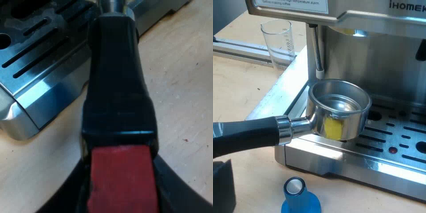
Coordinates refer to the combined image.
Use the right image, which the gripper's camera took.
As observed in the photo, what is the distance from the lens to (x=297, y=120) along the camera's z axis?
248 mm

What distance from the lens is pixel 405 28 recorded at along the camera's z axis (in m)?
0.210

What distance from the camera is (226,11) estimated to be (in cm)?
144.6

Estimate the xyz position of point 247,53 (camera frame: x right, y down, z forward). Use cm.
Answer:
(-15.1, -11.1, 59.0)

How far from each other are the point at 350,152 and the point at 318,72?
0.454ft

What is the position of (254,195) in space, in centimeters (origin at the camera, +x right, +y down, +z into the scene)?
(-8.8, 12.2, 37.7)

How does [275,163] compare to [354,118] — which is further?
[275,163]

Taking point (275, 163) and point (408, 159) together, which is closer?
point (408, 159)

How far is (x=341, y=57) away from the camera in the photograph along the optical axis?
39.4cm

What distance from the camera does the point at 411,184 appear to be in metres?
0.318

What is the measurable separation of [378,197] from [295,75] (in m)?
0.244

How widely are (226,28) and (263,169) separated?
1.514 ft

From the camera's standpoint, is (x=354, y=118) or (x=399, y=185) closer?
(x=354, y=118)

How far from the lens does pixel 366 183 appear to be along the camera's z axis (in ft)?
1.226

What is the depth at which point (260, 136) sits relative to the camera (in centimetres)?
22.7

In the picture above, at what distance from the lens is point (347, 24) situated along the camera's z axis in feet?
0.746

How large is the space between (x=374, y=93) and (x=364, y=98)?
0.158m
